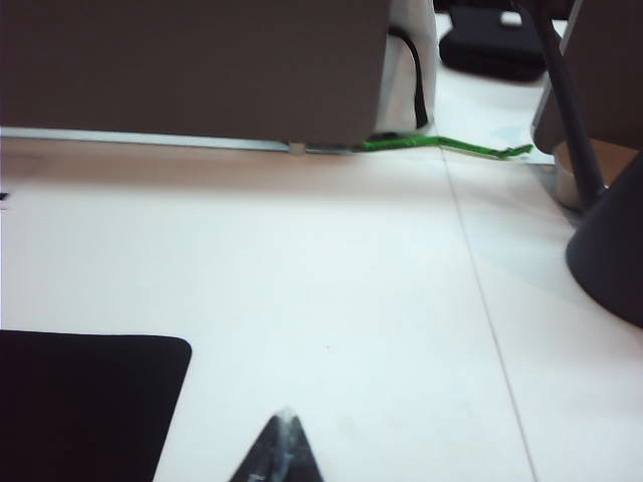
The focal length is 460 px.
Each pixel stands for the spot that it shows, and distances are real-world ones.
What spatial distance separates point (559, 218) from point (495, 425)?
292mm

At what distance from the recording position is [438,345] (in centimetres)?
38.9

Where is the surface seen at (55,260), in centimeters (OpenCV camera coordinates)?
(-26.5, 2.0, 44.8)

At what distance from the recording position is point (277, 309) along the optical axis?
411 mm

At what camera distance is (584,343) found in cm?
39.8

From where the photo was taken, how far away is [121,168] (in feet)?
1.890

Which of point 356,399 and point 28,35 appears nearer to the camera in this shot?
point 356,399

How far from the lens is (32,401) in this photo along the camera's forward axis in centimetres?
33.2

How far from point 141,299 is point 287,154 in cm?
28.8

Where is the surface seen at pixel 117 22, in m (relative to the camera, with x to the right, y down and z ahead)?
(-0.232, -0.240, 0.506)

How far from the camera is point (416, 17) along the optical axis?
22.46 inches

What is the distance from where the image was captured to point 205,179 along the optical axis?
22.17 inches

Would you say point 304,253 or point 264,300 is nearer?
point 264,300

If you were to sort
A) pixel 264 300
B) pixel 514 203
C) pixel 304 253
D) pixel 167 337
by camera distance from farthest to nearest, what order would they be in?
pixel 514 203 → pixel 304 253 → pixel 264 300 → pixel 167 337

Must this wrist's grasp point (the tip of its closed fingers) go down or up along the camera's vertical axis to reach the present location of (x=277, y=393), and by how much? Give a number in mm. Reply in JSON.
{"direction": "down", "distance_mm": 80}

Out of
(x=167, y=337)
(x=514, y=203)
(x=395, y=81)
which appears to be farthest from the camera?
(x=395, y=81)

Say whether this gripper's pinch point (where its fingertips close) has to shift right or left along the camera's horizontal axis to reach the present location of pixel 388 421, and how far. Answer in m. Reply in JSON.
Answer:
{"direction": "right", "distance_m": 0.054}

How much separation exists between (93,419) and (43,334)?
0.325 ft

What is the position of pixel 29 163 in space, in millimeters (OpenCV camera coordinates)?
(-374, -96, 577)

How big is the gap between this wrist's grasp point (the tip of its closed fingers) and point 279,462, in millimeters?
239

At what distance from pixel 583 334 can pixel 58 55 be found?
630mm

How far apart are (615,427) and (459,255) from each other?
19.9 cm

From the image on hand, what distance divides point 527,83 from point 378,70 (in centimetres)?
43.8

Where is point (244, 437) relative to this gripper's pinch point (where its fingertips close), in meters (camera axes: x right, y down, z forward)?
(-0.049, 0.102, 0.226)

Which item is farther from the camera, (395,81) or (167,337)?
(395,81)

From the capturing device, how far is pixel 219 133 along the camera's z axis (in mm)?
594

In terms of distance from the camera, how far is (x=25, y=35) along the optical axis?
0.520m
